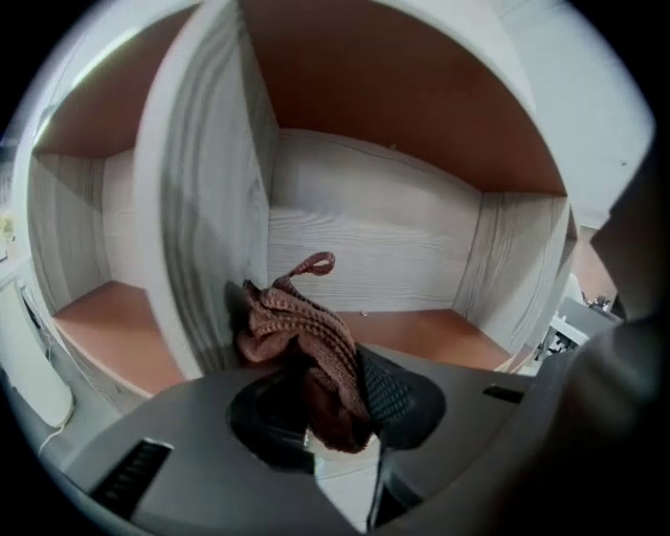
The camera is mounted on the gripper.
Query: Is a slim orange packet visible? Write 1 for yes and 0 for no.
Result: 0
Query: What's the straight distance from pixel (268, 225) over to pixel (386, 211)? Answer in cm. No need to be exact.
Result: 14
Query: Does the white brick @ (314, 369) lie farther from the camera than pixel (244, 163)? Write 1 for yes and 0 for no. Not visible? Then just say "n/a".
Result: n/a
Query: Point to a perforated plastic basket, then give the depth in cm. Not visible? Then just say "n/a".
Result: n/a
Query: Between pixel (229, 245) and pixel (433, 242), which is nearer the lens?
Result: pixel (229, 245)
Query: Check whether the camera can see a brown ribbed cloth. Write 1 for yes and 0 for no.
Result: 1
